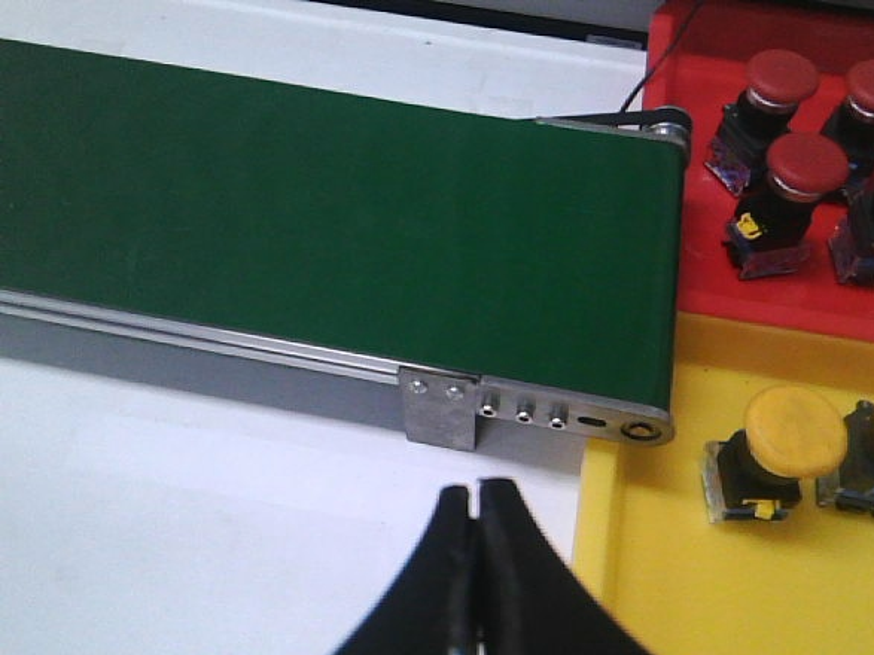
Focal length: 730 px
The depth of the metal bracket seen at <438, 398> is thirty-one centimetres.
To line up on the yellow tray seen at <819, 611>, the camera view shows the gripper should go down.
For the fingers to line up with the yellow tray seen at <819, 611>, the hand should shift fourteen centimetres to the right.
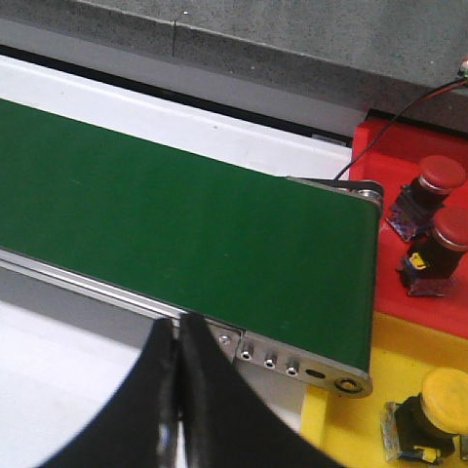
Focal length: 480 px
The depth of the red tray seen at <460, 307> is forty centimetres.
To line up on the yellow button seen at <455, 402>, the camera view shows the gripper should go down.
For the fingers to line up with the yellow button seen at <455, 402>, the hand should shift fifteen centimetres to the right.
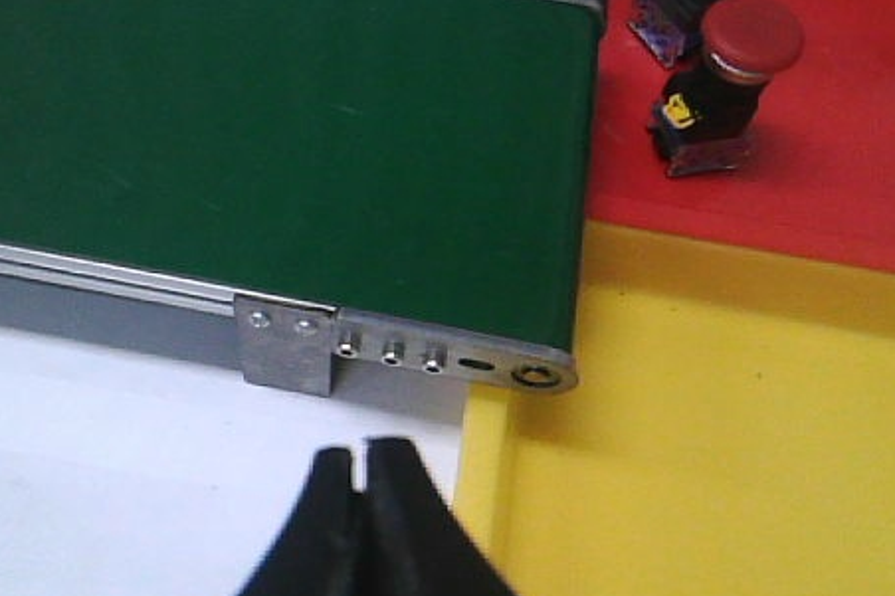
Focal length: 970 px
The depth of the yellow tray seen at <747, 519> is thirty-six centimetres.
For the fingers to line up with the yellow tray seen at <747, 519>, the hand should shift fourteen centimetres to the right.
